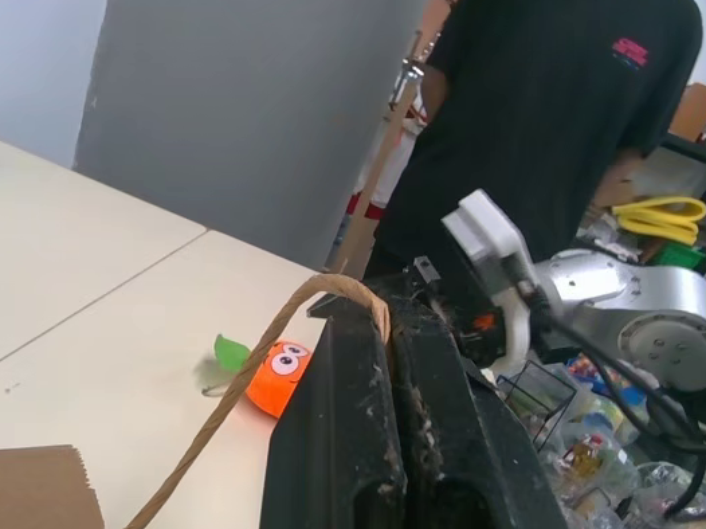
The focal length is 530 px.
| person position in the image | [550, 100] |
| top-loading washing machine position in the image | top-loading washing machine not visible |
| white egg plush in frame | false |
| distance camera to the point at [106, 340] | 39.1 centimeters |
